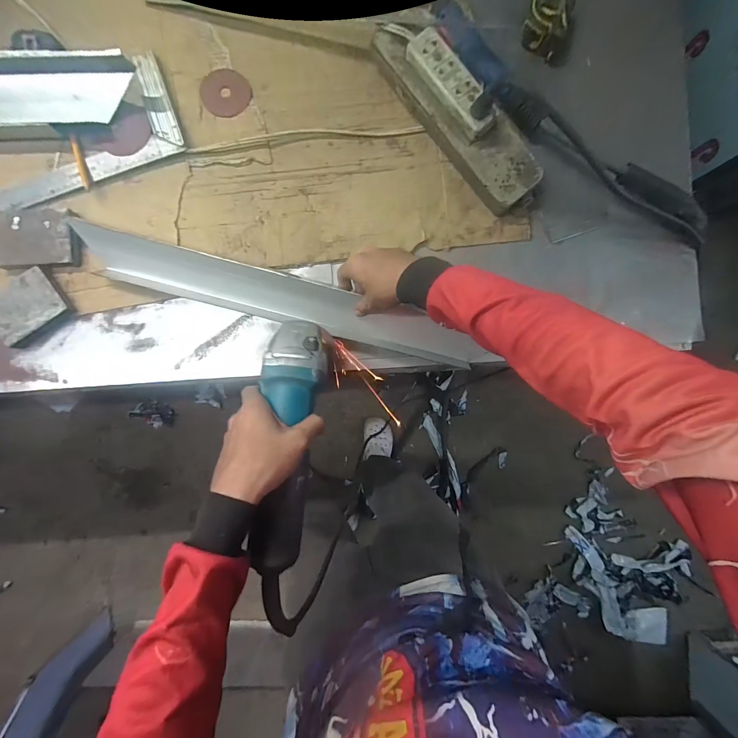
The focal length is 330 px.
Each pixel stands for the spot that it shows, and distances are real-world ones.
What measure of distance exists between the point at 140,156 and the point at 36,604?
1.572 m

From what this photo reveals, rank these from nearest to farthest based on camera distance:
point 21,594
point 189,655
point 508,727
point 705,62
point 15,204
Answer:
1. point 508,727
2. point 189,655
3. point 15,204
4. point 705,62
5. point 21,594

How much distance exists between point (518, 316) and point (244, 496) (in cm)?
27.2

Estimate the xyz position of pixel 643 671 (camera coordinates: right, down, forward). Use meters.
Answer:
(0.998, 1.096, 1.192)

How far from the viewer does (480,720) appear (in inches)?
8.27

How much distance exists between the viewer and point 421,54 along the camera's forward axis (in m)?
0.426

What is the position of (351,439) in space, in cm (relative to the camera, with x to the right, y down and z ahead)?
(-6.6, 26.6, 124.3)

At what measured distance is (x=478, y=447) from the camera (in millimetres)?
1280

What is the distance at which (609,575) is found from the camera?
4.059 feet

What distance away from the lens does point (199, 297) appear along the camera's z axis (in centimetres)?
47.0

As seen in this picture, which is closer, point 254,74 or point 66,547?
point 254,74

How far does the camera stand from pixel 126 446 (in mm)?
1244

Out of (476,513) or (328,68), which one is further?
(476,513)

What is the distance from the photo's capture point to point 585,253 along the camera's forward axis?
499 millimetres

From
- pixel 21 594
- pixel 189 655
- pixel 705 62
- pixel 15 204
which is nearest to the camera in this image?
pixel 189 655

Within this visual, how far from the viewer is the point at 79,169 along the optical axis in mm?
458

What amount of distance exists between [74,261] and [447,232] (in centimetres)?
52.8

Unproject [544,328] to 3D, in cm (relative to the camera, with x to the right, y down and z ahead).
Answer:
(13.5, -3.1, 25.2)

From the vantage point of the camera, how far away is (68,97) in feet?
1.438

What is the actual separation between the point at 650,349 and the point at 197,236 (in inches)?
21.00

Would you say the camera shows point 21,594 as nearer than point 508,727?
No

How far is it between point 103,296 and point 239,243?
206mm

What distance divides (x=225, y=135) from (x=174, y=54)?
0.459ft
